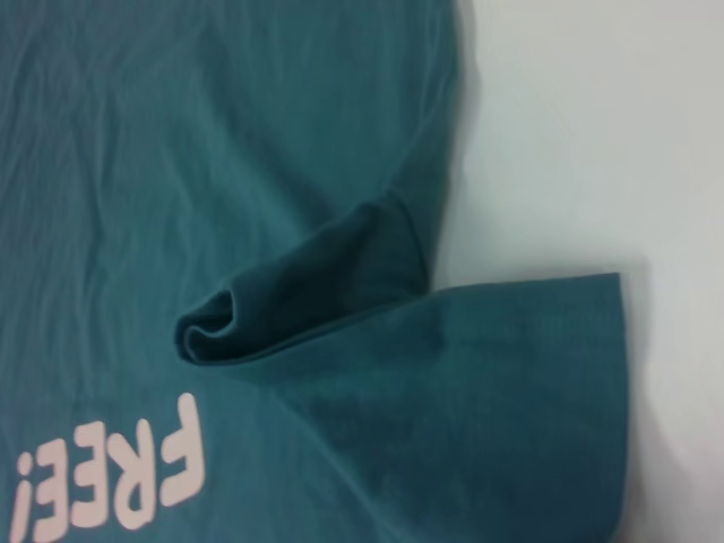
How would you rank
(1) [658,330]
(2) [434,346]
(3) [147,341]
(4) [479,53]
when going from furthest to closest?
(3) [147,341]
(4) [479,53]
(2) [434,346]
(1) [658,330]

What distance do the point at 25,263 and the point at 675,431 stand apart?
42.6 centimetres

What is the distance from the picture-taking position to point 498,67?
0.260m

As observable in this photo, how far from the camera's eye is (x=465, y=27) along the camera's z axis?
27.5 centimetres

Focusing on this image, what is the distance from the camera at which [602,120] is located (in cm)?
22.8

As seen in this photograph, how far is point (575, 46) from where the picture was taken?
0.241 meters

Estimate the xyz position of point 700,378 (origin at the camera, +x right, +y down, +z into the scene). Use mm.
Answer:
(92, 29, 192)

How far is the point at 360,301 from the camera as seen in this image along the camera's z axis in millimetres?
247

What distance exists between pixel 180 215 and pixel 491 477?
22.9cm

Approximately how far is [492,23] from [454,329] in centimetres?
12.2

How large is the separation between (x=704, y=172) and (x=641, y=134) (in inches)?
0.94

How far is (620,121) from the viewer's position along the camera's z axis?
0.224m

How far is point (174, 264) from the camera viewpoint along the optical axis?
36.0cm

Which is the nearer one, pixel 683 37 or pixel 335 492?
pixel 683 37

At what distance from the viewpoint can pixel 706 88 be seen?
0.686ft

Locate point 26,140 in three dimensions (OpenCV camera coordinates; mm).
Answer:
(-255, -100, 516)

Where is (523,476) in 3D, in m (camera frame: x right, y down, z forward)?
(0.046, 0.060, 0.207)

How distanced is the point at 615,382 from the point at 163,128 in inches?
11.71

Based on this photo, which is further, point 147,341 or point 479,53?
point 147,341

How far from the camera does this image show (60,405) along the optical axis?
40.0cm

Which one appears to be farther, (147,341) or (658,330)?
(147,341)

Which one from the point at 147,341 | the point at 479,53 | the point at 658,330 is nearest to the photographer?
the point at 658,330

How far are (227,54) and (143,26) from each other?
0.340 ft
